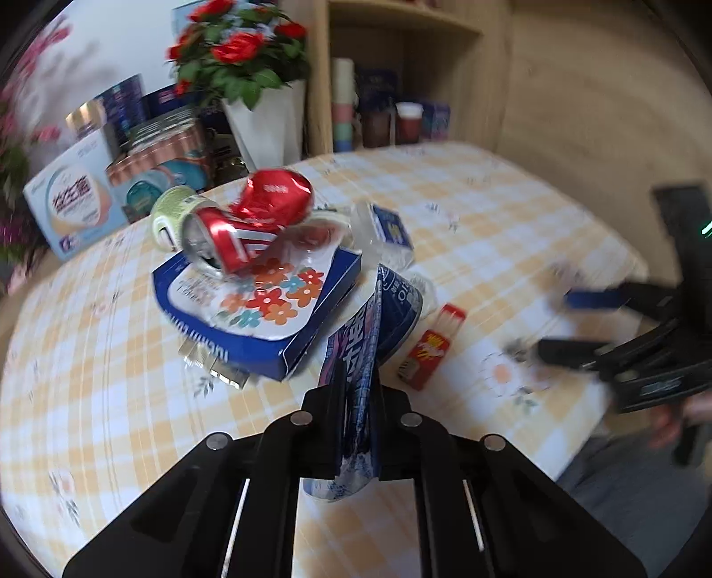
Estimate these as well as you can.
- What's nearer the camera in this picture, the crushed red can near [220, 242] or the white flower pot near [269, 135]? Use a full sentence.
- In the depth comparison of the crushed red can near [220, 242] and the white flower pot near [269, 135], the closer one is the crushed red can.
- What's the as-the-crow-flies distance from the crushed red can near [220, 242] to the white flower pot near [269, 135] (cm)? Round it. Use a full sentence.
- In the real scene, the crushed red can near [220, 242] and the white flower pot near [269, 135] are separated by 40 centimeters, point to point.
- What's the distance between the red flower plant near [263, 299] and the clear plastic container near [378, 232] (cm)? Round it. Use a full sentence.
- As the crow flies, the red flower plant near [263, 299] to the clear plastic container near [378, 232] is 12 centimeters.
